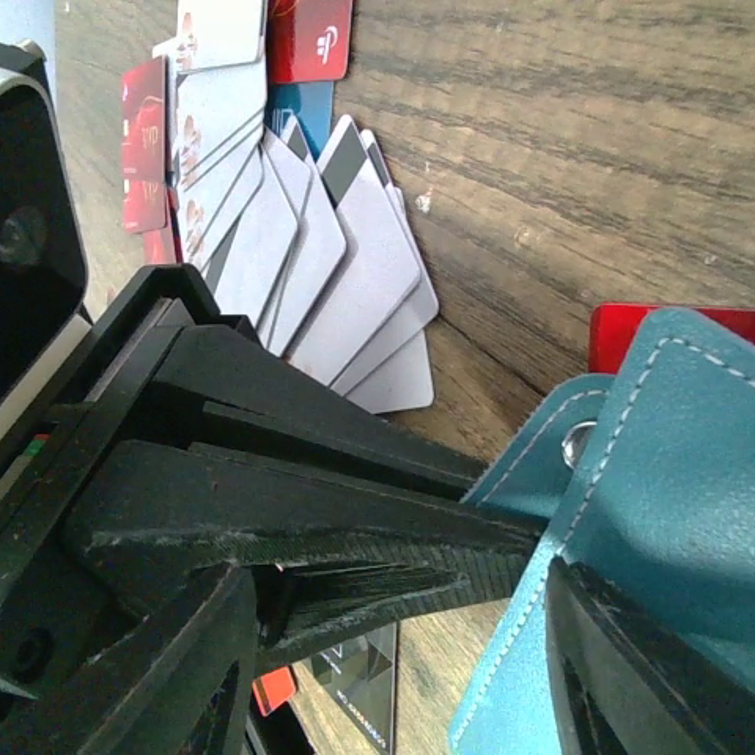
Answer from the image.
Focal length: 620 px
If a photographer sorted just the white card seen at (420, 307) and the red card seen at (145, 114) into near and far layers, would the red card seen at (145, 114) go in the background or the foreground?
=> the background
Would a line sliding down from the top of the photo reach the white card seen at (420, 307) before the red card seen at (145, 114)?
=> no
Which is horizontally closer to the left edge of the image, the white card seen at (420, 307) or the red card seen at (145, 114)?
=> the red card
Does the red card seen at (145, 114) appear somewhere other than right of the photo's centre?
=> yes
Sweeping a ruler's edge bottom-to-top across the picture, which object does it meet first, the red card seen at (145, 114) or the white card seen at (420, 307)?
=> the white card
